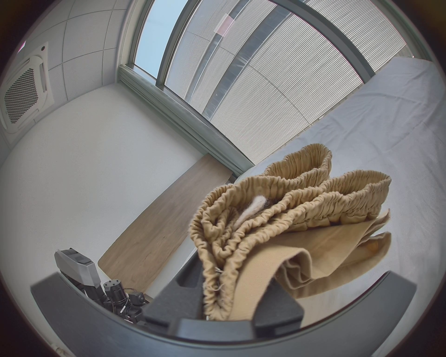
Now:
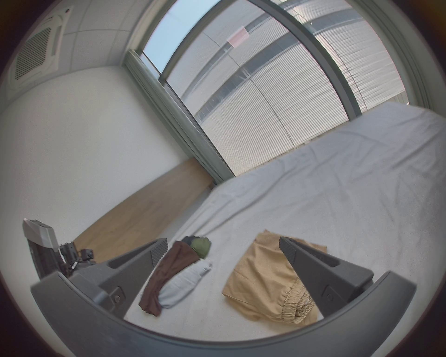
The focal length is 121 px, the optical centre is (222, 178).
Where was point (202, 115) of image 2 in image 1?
[209, 111]
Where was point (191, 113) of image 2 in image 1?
[198, 112]
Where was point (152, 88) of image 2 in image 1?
[152, 95]
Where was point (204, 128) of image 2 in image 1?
[215, 123]
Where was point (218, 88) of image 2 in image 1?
[219, 79]
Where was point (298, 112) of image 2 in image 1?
[309, 84]
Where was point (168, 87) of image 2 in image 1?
[168, 91]
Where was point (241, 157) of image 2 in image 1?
[257, 145]
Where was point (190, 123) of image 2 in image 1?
[198, 121]
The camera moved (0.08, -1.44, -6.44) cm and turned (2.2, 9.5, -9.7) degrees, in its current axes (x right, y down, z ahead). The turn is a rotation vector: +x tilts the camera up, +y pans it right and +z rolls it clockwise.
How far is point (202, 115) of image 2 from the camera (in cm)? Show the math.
Match in image 1: (209, 111)
Lens distortion: too large to triangulate
Depth ≈ 130.3 cm
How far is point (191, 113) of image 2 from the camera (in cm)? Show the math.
Match in image 1: (198, 112)
Lens distortion: too large to triangulate
Depth ≈ 136.6 cm
